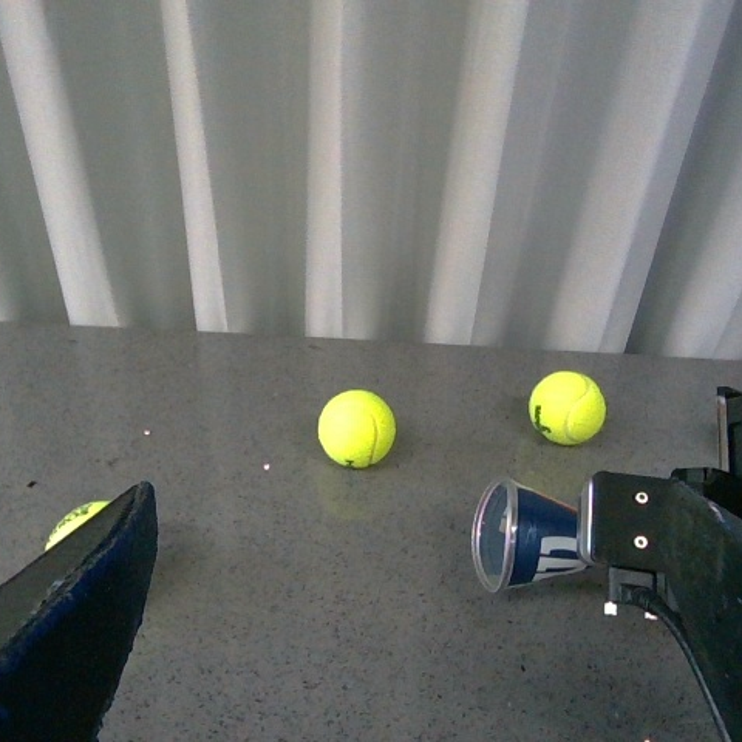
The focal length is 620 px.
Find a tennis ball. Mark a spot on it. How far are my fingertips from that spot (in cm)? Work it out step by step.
Where the fingertips would meet: pixel (401, 510), depth ≈ 10.2 cm
Tennis ball: pixel (356, 425), depth ≈ 52.2 cm
Forward = object depth - fingertip depth = 52.2 - 10.2 = 42.0 cm
Right of the fingertips ≈ -0.1 cm
Down from the fingertips ≈ 1.7 cm
Straight-line distance = sqrt(forward^2 + right^2 + down^2) = sqrt(42.0^2 + (-0.1)^2 + 1.7^2) = 42.0 cm
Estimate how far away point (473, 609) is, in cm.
42.2
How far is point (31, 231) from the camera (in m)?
0.733
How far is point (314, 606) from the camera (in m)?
0.418
